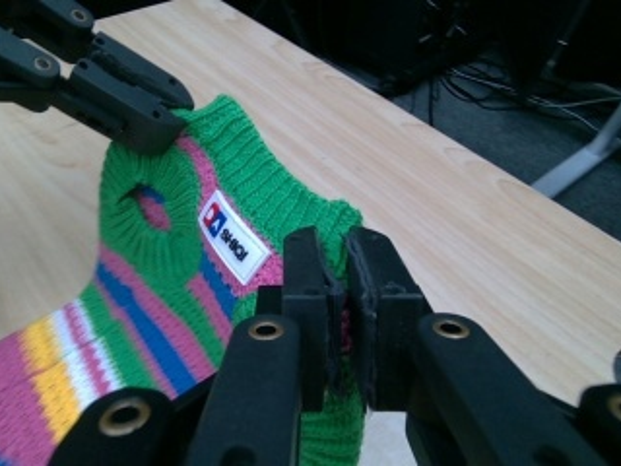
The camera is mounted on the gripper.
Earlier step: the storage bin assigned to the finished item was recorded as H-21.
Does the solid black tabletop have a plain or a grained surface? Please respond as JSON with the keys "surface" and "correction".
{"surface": "grained", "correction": "The tabletop is not black; it is a light wood colour."}
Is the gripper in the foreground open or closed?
The gripper in the foreground is closed on the edge of the fabric.
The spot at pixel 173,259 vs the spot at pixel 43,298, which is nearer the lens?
The spot at pixel 173,259
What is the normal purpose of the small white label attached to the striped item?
It is normally used to identify the brand of the item.
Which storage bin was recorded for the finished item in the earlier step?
The storage bin recorded for the finished item was H-21.
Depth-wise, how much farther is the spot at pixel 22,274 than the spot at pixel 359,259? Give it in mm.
~137 mm
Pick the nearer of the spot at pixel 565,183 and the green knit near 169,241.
The green knit near 169,241
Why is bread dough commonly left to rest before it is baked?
It is left to rest so that the yeast can produce gas and make the dough rise.
